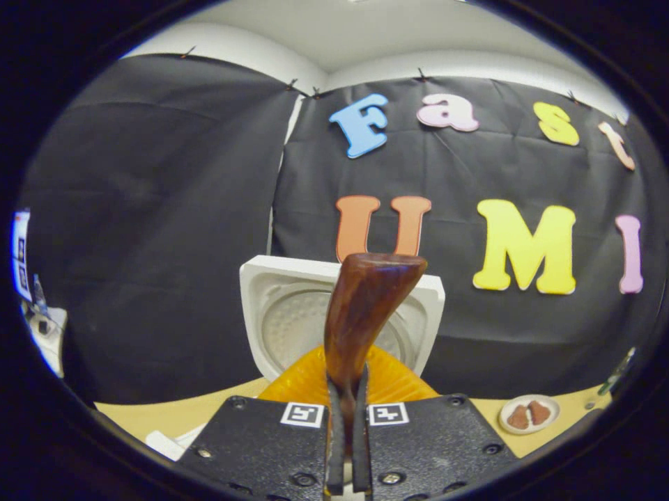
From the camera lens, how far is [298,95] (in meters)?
0.922

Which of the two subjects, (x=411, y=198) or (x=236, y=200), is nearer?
(x=411, y=198)

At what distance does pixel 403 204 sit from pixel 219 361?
1.032 meters

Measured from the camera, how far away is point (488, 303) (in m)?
0.518

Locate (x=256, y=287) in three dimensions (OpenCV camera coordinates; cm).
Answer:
(-8.8, 4.6, 23.6)

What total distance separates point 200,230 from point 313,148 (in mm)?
600

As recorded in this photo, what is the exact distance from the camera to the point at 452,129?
0.623m

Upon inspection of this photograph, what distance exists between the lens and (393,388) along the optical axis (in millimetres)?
83

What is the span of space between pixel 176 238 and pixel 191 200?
170 millimetres

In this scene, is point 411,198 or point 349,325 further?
point 411,198

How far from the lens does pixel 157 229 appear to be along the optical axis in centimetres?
61.2

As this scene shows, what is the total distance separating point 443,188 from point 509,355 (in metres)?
0.645

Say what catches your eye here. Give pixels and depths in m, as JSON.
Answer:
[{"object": "wooden spoon", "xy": [362, 313], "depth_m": 0.079}, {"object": "cooker lid", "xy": [279, 313], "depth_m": 0.239}]

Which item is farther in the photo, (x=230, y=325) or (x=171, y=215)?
(x=230, y=325)

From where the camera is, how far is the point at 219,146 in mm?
747

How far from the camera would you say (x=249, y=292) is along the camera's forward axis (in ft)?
0.773

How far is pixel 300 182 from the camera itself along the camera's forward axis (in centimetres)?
86.6

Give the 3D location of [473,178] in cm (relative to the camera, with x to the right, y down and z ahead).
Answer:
(44.9, -27.0, 58.8)
